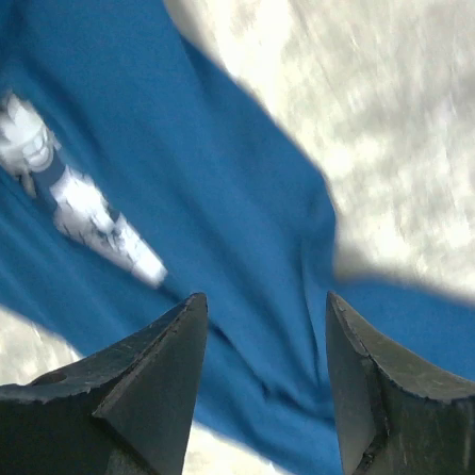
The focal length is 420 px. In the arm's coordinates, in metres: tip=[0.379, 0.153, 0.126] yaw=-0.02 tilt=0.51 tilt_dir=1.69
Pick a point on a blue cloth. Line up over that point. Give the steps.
Blue cloth: pixel (181, 151)
Where the gripper would land: (285, 218)
Gap right in the picture ≈ -0.060 m
Gap up in the picture ≈ 0.039 m
Picture right, in the arm's axes = (cos(yaw), sin(yaw)) = (cos(-0.02), sin(-0.02)) = (1.000, -0.020)
Picture up, in the arm's axes = (-sin(yaw), cos(yaw)) = (0.020, 1.000)
Move = gap right × picture right + gap up × picture up = -0.060 × (1.000, -0.020) + 0.039 × (0.020, 1.000) = (-0.059, 0.040) m
New position = tip + move = (0.379, 0.153) + (-0.059, 0.040) = (0.320, 0.193) m
Distance to move = √((-0.059)² + 0.040²) = 0.071 m
Already lined up (within 0.02 m)? 0.071 ≥ 0.02, so no
